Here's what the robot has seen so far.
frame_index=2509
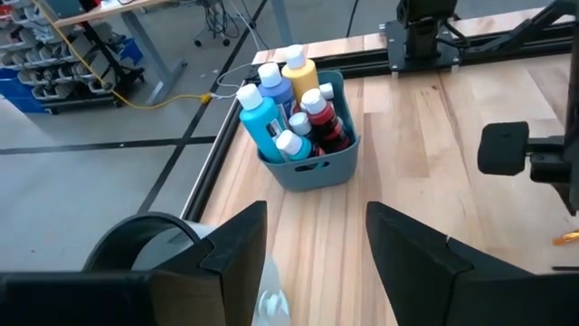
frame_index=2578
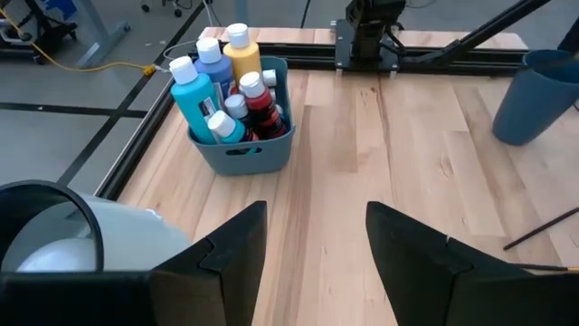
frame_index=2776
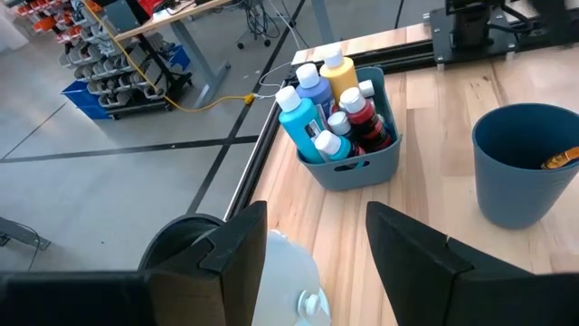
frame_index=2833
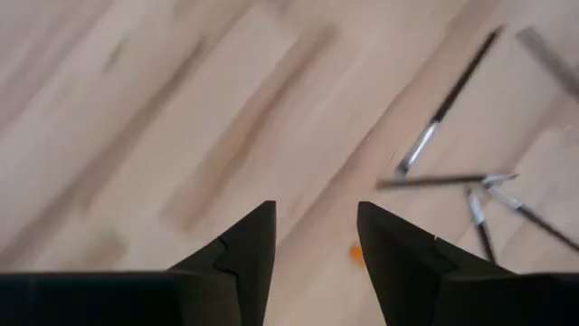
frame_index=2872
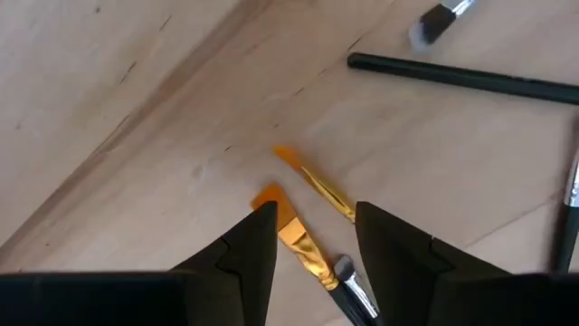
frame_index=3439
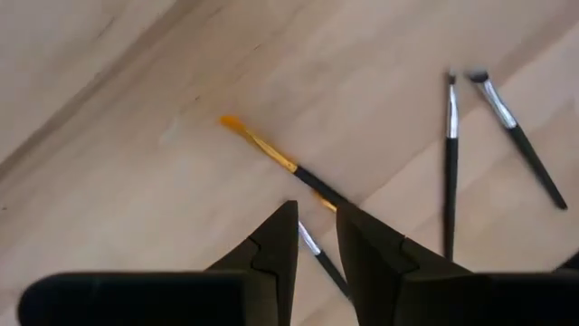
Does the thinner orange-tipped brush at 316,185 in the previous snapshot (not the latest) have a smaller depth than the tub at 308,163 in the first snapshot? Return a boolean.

true

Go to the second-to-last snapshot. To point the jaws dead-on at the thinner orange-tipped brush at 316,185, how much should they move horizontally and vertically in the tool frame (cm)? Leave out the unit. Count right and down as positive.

-0.1, -0.9

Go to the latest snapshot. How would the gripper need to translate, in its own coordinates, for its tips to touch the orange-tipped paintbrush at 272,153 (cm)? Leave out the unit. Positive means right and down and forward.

-2.0, -1.1, +4.4

